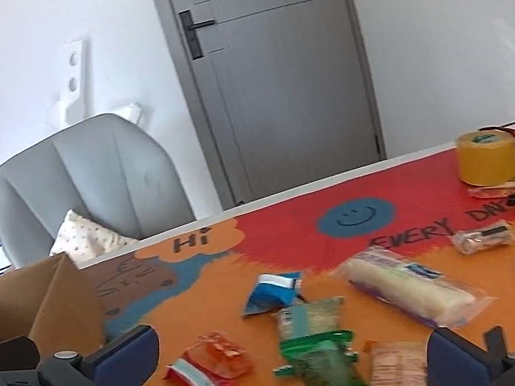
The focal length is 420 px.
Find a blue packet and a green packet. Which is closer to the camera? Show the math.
Blue packet: at (276, 290), depth ≈ 36.9 cm
Green packet: at (323, 359), depth ≈ 27.1 cm
Depths: 27.1 < 36.9
Closer to the camera: green packet
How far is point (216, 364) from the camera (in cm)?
31.6
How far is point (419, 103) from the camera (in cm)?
151.3
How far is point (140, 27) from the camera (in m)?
1.655
